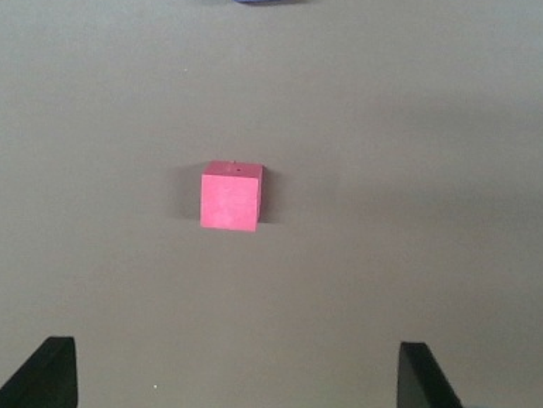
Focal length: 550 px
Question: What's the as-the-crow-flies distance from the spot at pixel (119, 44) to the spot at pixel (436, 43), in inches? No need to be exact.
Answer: ~14 in

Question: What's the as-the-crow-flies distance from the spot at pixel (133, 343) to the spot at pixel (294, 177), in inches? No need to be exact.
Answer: ~12 in

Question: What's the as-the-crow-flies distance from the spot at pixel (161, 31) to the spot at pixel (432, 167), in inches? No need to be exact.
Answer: ~13 in

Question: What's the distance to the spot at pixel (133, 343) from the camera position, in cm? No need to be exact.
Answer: ~70 cm

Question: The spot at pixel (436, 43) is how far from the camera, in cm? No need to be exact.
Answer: ~58 cm

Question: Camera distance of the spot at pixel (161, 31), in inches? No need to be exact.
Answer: ~23 in

